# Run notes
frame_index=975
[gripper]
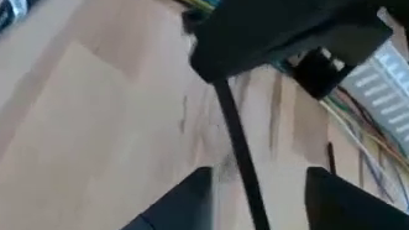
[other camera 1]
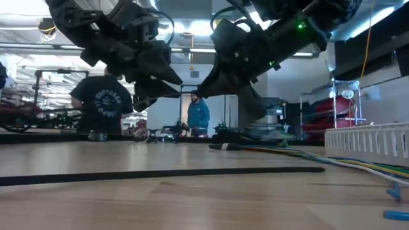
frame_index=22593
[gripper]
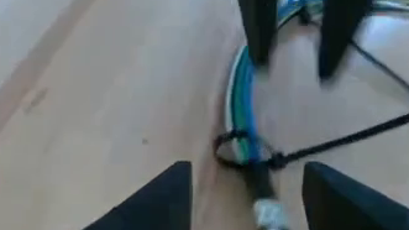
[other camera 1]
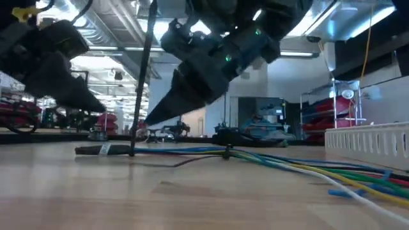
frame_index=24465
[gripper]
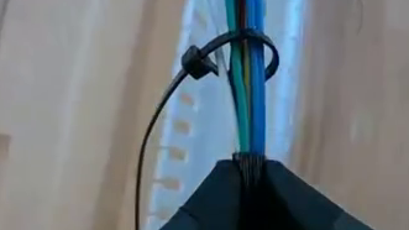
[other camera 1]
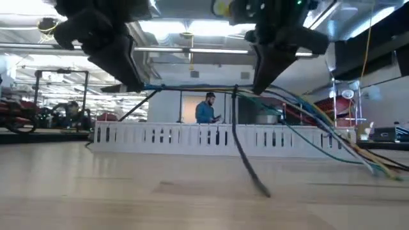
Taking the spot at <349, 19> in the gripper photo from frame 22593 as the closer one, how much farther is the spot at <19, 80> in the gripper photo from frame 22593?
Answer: 1.4 in
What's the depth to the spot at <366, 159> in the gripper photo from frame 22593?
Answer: 8.3 in
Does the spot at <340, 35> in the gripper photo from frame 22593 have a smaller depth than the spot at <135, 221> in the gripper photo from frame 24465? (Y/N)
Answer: Y
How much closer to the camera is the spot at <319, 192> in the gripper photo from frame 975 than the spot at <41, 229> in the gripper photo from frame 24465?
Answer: 6.1 in
